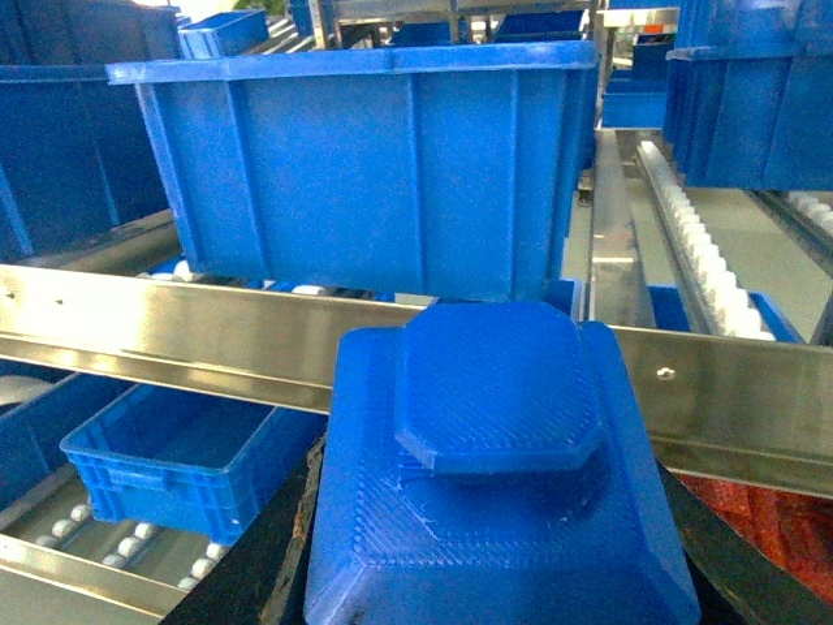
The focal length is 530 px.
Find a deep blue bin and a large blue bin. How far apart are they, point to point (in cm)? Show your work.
Deep blue bin: pixel (191, 469), depth ≈ 79.4 cm
Large blue bin: pixel (400, 169), depth ≈ 36.2 cm
Difference across the image ≈ 46.9 cm
Depth difference = 79.4 − 36.2 = 43.2 cm
Distance = √(difference across the image² + depth difference²) = √(46.9² + 43.2²) = 63.8 cm
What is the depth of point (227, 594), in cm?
6.0
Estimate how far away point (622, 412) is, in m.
0.073
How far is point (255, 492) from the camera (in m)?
0.872
